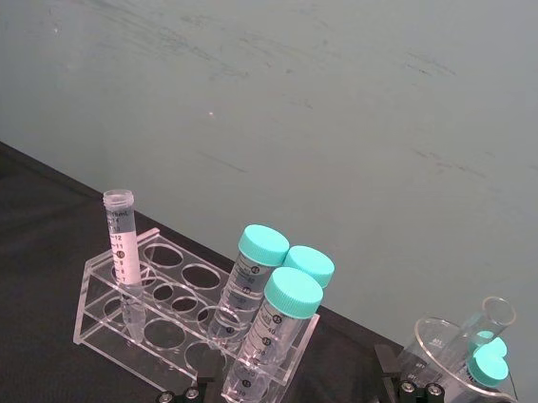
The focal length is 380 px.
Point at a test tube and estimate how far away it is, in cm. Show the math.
Position in the image: (118, 201)
Edges: (114, 268), (139, 264)
Apparent size = √((139 − 114)² + (268 − 264)²) = 25 px
Physical size ≈ 1.7 cm
Depth = focal length × physical size ÷ apparent size = 380 × 1.7 ÷ 25 = 25.8 cm
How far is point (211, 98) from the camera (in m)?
0.76
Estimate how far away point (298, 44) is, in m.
0.67
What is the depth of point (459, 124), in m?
0.63
